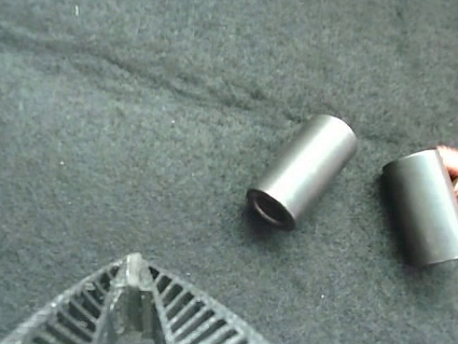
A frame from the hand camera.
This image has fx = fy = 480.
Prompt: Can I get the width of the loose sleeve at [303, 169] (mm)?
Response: 15 mm

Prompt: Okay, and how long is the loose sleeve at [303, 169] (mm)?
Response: 35 mm

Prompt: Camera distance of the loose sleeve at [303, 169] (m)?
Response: 0.133 m

